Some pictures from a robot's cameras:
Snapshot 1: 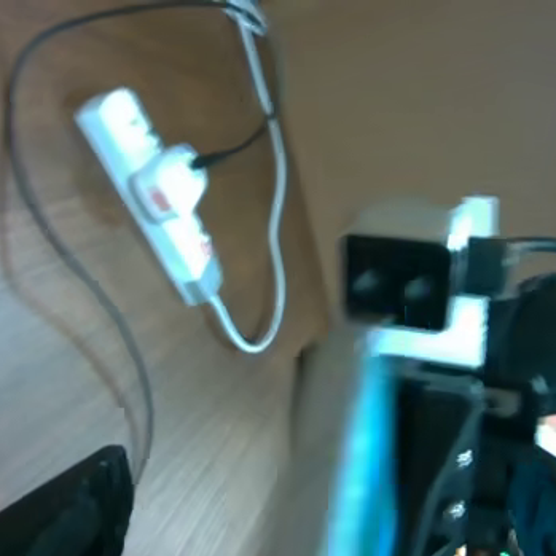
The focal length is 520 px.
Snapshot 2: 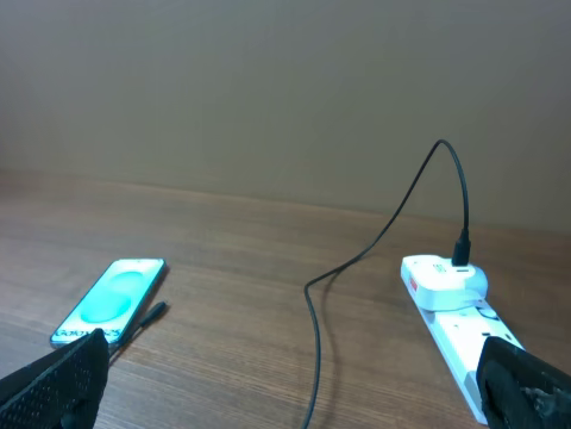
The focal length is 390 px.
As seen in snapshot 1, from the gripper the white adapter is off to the left.
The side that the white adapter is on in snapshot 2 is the right.
